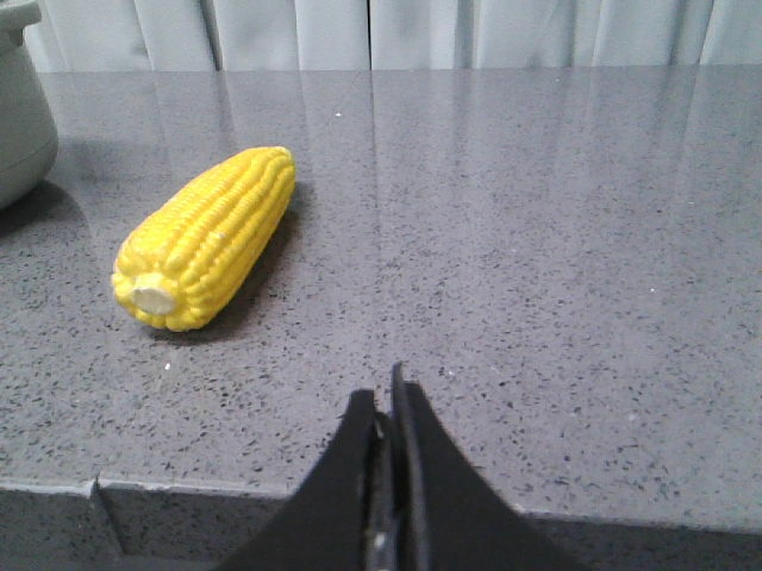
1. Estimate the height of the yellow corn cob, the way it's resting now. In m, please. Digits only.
0.045
